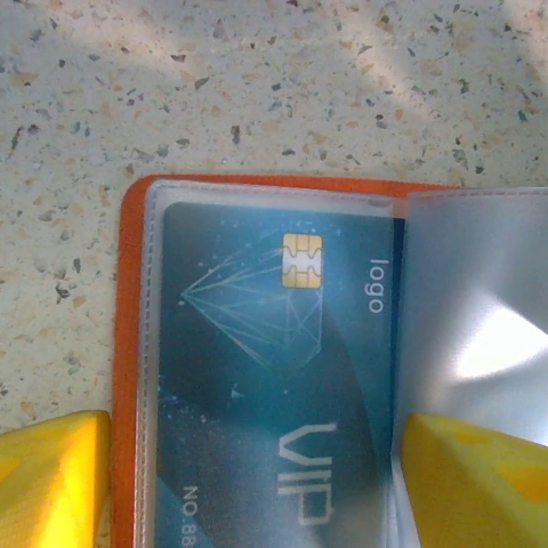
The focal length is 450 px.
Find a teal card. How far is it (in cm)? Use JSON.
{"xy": [251, 343], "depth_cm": 8.9}
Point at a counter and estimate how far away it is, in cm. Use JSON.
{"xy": [21, 137], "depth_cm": 9.7}
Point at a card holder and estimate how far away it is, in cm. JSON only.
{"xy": [127, 376], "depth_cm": 9.3}
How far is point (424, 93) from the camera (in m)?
0.11
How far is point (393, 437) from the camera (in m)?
0.09
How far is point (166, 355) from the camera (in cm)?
8.8
